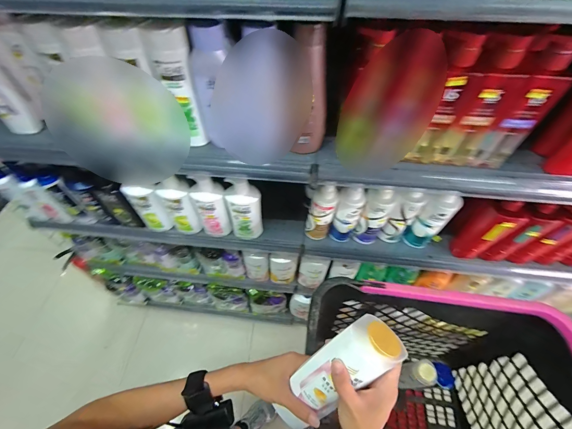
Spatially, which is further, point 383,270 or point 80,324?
point 80,324

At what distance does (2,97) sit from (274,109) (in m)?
0.554

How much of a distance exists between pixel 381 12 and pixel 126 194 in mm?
657

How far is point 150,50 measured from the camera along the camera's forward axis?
1.412ft

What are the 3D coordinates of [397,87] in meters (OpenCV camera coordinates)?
(0.172, -0.197, 0.445)

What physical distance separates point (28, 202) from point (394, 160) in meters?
0.976

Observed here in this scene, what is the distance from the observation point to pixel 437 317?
2.355 feet

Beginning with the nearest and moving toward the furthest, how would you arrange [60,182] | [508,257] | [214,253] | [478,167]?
1. [478,167]
2. [60,182]
3. [508,257]
4. [214,253]

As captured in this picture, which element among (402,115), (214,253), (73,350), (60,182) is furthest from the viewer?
(73,350)

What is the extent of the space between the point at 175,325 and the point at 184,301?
0.315m

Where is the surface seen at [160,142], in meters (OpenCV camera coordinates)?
(-0.270, -0.153, 0.578)

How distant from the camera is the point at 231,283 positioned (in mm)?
1129

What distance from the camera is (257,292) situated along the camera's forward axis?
1.147 meters

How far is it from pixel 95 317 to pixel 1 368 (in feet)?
1.614

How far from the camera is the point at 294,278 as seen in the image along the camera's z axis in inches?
43.18

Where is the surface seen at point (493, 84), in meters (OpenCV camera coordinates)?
(0.309, -0.194, 0.436)

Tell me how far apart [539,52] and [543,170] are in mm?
233

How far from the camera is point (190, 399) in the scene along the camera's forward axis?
1.199 feet

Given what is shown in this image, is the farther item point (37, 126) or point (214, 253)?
point (214, 253)

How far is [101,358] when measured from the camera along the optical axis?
1510 millimetres

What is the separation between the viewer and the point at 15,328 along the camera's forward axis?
4.720 ft

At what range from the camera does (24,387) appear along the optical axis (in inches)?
54.36

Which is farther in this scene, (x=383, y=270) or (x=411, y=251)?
(x=383, y=270)
